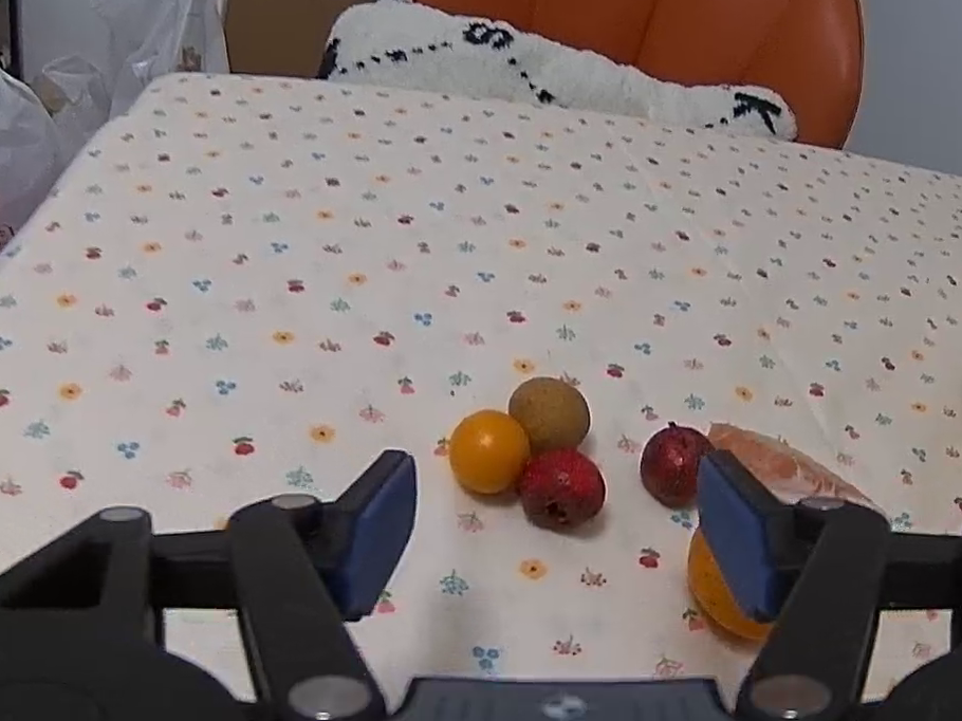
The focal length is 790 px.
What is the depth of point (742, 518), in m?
0.112
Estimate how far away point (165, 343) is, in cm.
25.3
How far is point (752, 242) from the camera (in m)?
0.414
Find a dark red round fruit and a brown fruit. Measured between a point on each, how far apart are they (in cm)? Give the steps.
Dark red round fruit: pixel (671, 454), depth: about 24.5 cm
Brown fruit: pixel (548, 406), depth: about 24.7 cm
Offset in the image plane: about 4.2 cm
Depth offset = 24.7 - 24.5 = 0.2 cm
Total distance = sqrt(offset in the image plane^2 + depth offset^2) = sqrt(4.2^2 + 0.2^2) = 4.2 cm
